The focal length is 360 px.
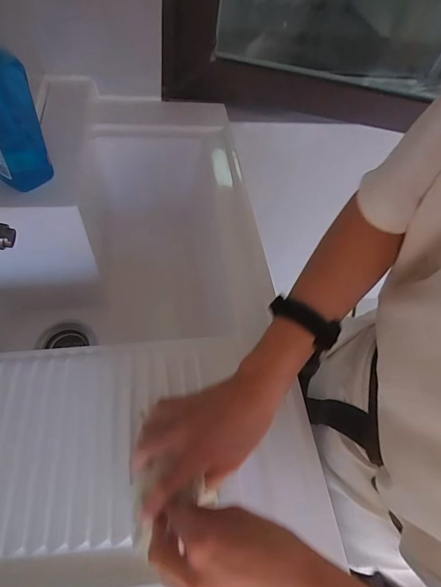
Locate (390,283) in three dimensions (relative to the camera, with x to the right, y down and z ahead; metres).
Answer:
(0.177, -0.011, 0.396)

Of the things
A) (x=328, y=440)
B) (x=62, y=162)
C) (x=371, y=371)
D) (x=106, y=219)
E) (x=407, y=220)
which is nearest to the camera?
(x=407, y=220)

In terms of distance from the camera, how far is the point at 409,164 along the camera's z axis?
31.4 centimetres

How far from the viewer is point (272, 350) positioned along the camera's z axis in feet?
1.225

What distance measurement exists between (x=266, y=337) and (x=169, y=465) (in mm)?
154

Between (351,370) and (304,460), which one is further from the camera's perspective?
(304,460)

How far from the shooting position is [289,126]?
88.2 cm

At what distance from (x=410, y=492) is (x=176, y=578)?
0.182m

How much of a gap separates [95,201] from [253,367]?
21.89 inches

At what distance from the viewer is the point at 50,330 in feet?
2.266

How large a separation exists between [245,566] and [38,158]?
0.567 m

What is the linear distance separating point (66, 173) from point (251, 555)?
2.285ft

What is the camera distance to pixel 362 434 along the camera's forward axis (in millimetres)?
381

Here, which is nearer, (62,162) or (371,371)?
(371,371)

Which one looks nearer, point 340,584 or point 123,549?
point 340,584

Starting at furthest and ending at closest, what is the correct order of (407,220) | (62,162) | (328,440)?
(62,162) → (328,440) → (407,220)

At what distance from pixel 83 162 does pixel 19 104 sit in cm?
23.4

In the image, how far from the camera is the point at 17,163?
0.516m

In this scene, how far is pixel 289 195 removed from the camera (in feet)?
3.303

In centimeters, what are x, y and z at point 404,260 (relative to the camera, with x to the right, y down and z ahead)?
(18.1, -3.4, 37.4)

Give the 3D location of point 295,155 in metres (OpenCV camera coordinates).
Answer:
(0.189, -0.357, 0.935)

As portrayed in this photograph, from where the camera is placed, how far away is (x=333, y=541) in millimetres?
428

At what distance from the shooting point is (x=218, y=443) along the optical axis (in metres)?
0.346
